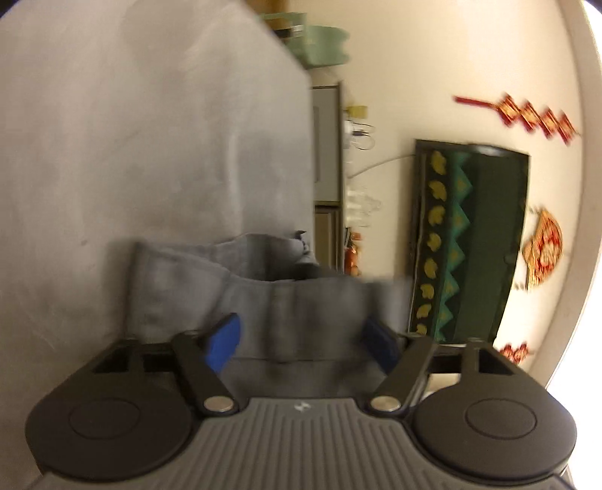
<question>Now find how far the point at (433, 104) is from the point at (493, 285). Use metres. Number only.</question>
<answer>1.25</answer>
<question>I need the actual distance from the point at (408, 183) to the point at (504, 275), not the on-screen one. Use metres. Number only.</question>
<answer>0.94</answer>
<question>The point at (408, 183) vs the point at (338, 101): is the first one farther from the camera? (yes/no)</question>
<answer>yes</answer>
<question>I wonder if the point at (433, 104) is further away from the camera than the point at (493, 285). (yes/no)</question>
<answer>no</answer>
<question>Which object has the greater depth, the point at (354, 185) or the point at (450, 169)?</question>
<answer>point at (354, 185)</answer>
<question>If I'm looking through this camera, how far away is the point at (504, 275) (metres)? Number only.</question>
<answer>1.57</answer>
